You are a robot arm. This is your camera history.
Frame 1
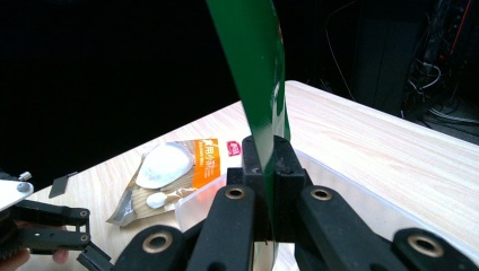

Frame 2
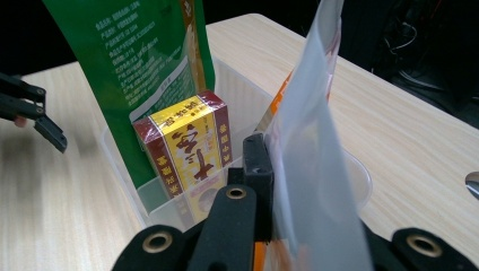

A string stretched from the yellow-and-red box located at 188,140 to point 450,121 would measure thirty-five centimetres.
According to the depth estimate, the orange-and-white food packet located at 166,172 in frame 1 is thirty-five centimetres from the camera.
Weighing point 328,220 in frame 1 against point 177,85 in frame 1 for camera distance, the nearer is point 328,220 in frame 1.
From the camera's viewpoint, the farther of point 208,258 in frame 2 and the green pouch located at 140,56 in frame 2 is the green pouch located at 140,56 in frame 2.
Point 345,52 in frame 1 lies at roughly one hundred twenty-nine centimetres from the camera.
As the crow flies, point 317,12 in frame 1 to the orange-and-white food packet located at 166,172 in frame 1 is one hundred twenty-one centimetres.
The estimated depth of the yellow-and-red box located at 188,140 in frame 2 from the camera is sixteen centimetres.
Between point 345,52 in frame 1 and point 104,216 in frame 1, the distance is one hundred thirty-three centimetres.
